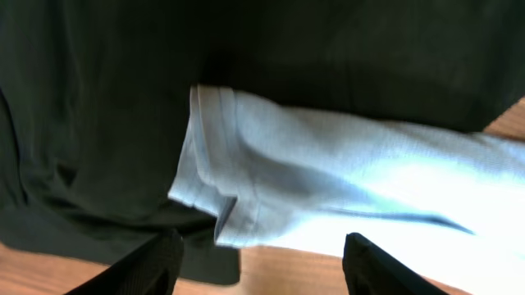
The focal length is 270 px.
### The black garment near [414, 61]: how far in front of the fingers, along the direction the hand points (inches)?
2.4 in

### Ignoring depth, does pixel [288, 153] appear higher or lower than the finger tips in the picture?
Higher

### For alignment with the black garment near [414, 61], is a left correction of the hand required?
No

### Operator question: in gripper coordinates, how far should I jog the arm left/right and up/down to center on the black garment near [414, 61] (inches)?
2.9 in to the right and 2.1 in up

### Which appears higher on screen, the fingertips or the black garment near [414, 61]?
The black garment near [414, 61]

